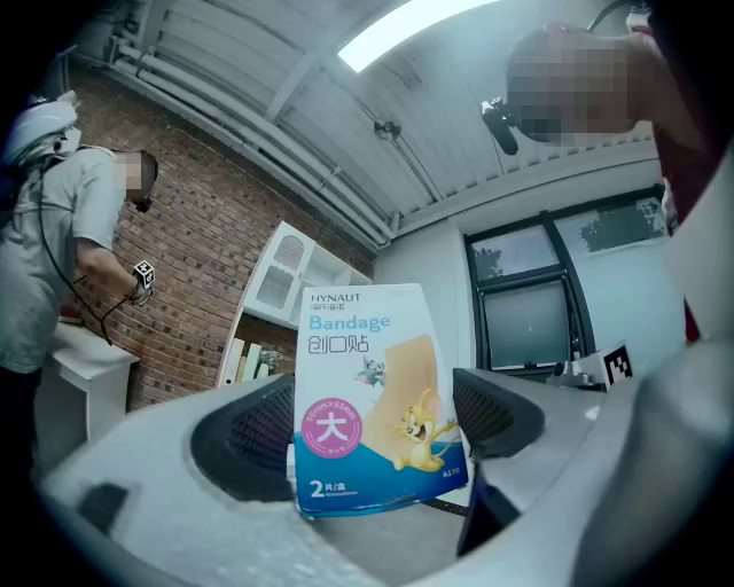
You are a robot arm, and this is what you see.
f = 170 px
I want to know how far the spot at pixel (445, 149) is from the camera.
Roughly 1.28 m.

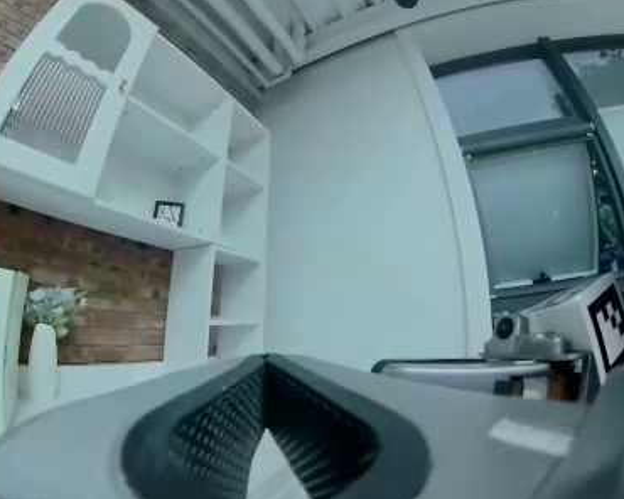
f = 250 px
I want to know how far the white vase near (43, 358) is from the camera.
Roughly 0.38 m.

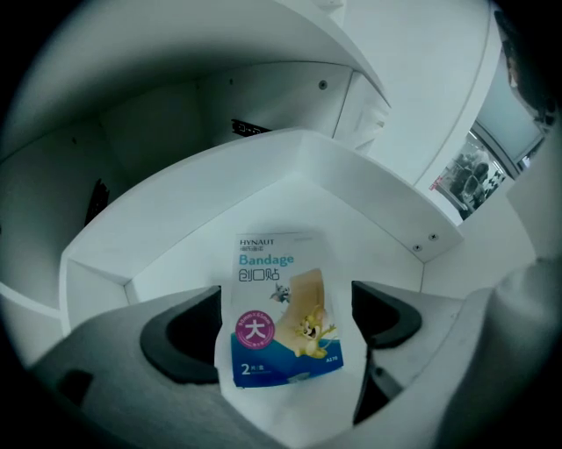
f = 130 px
I want to know how far the spot at pixel (360, 127) is from the camera.
Roughly 0.24 m.

